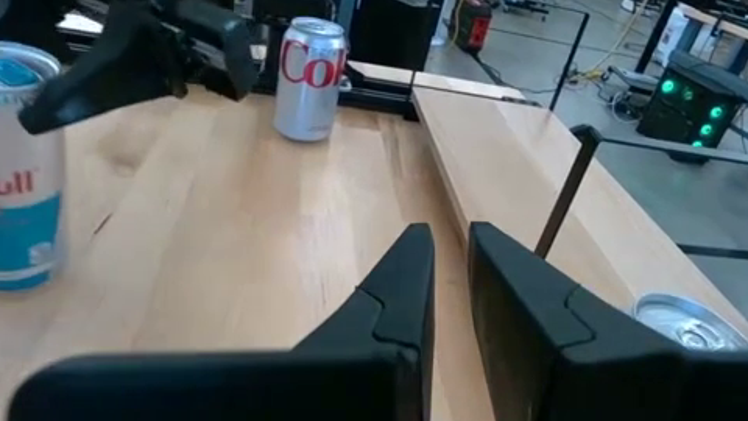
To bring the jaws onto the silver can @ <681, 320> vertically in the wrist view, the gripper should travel 8.9 cm down.
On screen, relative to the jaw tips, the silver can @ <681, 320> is lower.
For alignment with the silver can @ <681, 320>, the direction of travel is right.
